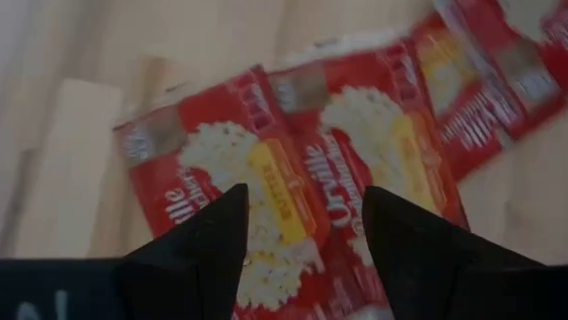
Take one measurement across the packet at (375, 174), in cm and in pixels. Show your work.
True size ≈ 8.3 cm
Endpoints: (319, 192), (442, 154)
Size in the image = sqrt((442 - 319)^2 + (192 - 154)^2) = 129 px
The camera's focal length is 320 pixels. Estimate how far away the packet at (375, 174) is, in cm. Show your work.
Distance from the camera = focal length * true size / size in the image = 320 * 8.3 / 129 = 20.6 cm
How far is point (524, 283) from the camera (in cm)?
4.5
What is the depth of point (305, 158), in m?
0.199
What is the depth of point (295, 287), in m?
0.181
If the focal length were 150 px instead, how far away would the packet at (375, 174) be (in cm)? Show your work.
Distance from the camera = focal length * true size / size in the image = 150 * 8.3 / 129 = 9.7 cm
